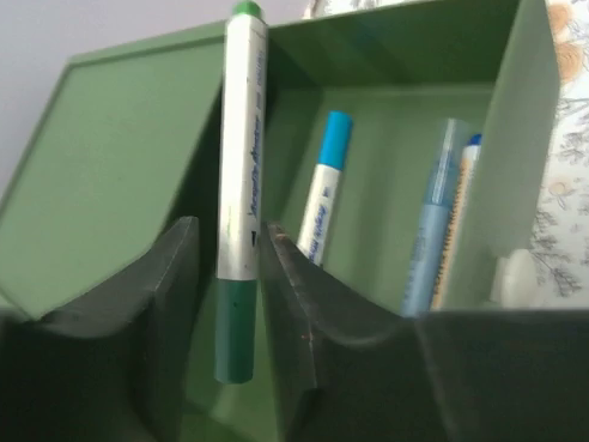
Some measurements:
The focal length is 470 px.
the green-capped marker at (246, 29) len:
12 cm
range to the blue cap at (335, 138):
23 cm
point-to-point distance the green-capped marker at (246, 29)–the blue cap at (335, 138):
10 cm
the green-capped marker at (246, 29) distance to camera:
15 cm
